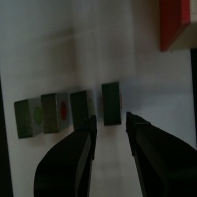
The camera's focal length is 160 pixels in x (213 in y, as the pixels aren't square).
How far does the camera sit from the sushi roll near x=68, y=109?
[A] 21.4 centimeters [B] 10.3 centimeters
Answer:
A
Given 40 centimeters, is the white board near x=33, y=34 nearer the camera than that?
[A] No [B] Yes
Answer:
B
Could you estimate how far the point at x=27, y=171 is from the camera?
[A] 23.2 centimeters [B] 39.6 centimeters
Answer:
A
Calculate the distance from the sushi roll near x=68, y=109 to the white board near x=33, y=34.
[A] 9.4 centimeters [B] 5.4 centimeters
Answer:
A
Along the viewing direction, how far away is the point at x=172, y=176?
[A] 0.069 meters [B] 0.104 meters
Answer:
A
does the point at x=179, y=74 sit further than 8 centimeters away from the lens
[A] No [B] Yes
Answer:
B
